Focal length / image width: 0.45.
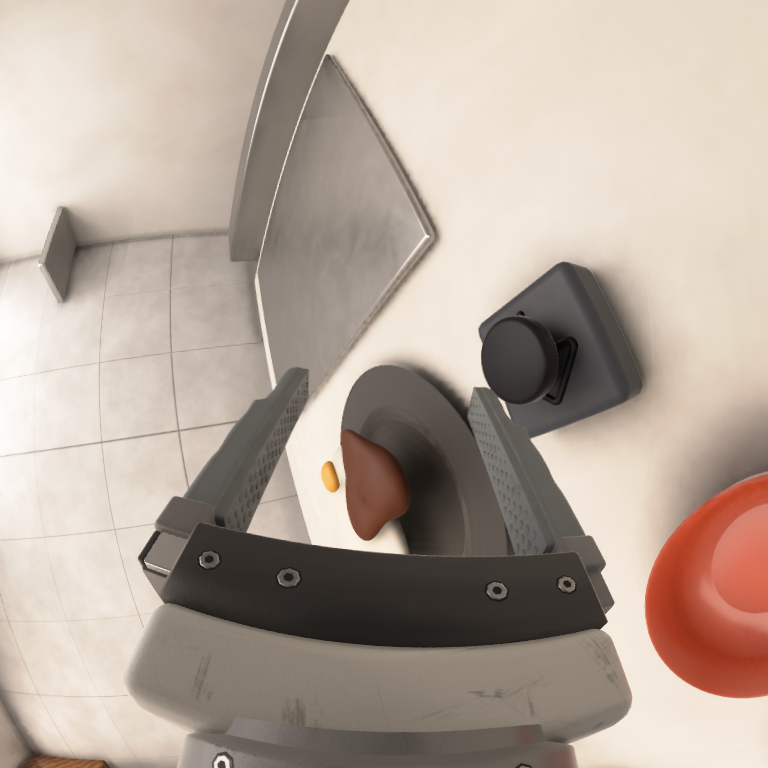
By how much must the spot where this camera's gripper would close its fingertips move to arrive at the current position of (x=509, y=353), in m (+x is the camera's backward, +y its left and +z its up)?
(-0.010, -0.066, 0.021)

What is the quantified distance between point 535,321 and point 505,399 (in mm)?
47

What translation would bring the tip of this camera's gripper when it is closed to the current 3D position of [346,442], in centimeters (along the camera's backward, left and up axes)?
(-22.5, 4.7, -6.4)

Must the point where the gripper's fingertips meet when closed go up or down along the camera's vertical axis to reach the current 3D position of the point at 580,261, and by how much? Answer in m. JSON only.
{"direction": "up", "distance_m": 0.087}

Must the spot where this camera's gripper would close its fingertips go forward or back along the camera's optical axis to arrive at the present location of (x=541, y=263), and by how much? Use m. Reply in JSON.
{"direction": "forward", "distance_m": 0.054}

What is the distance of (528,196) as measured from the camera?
0.218 meters

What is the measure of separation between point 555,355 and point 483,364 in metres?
0.047

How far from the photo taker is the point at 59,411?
2.722 feet

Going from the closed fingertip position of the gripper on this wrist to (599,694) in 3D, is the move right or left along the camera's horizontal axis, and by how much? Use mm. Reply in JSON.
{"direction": "right", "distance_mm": 30}

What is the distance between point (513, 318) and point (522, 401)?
0.148ft

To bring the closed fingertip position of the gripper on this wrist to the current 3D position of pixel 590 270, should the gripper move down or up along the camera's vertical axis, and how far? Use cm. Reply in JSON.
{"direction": "up", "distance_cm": 7.9}

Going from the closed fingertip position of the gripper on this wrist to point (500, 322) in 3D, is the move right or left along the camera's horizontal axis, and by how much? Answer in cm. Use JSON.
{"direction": "right", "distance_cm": 6.2}

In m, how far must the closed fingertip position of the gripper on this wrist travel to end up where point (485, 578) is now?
0.119

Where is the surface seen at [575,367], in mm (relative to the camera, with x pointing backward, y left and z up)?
(-172, -108, 9)

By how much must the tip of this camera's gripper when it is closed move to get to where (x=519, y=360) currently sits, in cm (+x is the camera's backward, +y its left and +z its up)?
(-0.5, -6.9, 1.7)

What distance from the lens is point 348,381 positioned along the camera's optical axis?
54.6cm

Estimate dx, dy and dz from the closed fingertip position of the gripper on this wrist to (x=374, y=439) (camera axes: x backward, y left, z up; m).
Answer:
(-0.312, 0.017, -0.074)

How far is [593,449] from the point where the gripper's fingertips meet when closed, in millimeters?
153

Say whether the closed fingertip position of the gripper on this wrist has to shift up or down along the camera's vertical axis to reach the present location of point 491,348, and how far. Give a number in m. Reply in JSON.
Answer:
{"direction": "up", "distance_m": 0.025}

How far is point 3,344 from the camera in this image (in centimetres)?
75.1
